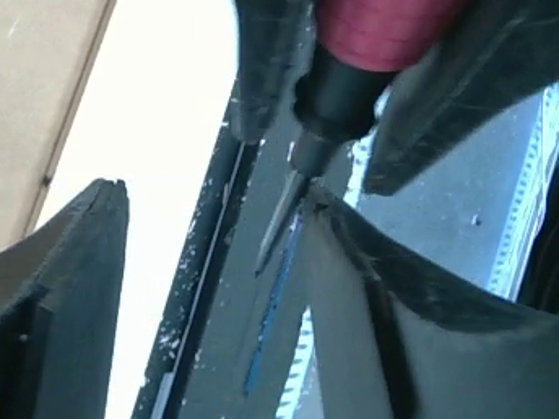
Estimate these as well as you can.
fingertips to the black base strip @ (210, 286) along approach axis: 3.6 inches
